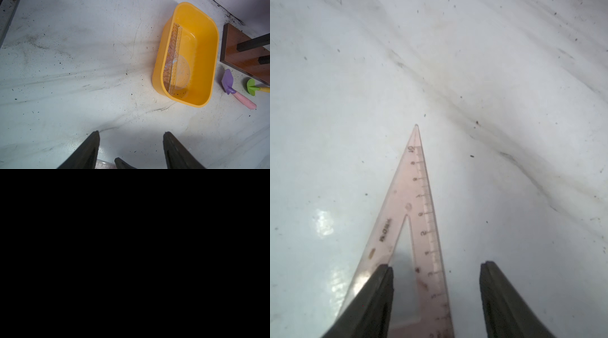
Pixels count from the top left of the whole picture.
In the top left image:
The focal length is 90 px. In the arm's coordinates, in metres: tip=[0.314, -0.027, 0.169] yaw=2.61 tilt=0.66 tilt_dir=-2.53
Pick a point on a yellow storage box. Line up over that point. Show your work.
Yellow storage box: at (159, 79)
Where the gripper would land: (114, 112)
Gap right in the picture ≈ 0.094 m
Gap up in the picture ≈ 0.074 m
Picture right, in the arm's axes = (cos(yaw), sin(yaw)) = (cos(2.61), sin(2.61)) = (-0.862, 0.507)
Picture up, in the arm's axes = (-sin(yaw), cos(yaw)) = (-0.507, -0.862)
Move = gap right × picture right + gap up × picture up = 0.094 × (-0.862, 0.507) + 0.074 × (-0.507, -0.862) = (-0.119, -0.016) m
Target = tip + move = (0.314, -0.027) + (-0.119, -0.016) = (0.195, -0.043) m
Length of the move = √((-0.119)² + (-0.016)²) = 0.120 m
Lined up already (within 0.02 m)? 0.120 ≥ 0.02, so no
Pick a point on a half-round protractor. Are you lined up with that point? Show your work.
Half-round protractor: at (182, 73)
Where the gripper would land: (114, 112)
Gap right in the picture ≈ 0.217 m
Gap up in the picture ≈ 0.107 m
Picture right, in the arm's axes = (cos(yaw), sin(yaw)) = (cos(2.61), sin(2.61)) = (-0.862, 0.507)
Picture up, in the arm's axes = (-sin(yaw), cos(yaw)) = (-0.507, -0.862)
Move = gap right × picture right + gap up × picture up = 0.217 × (-0.862, 0.507) + 0.107 × (-0.507, -0.862) = (-0.241, 0.018) m
Target = tip + move = (0.314, -0.027) + (-0.241, 0.018) = (0.073, -0.009) m
Length of the move = √((-0.241)² + 0.018²) = 0.242 m
Lined up (within 0.02 m)? 0.242 ≥ 0.02, so no
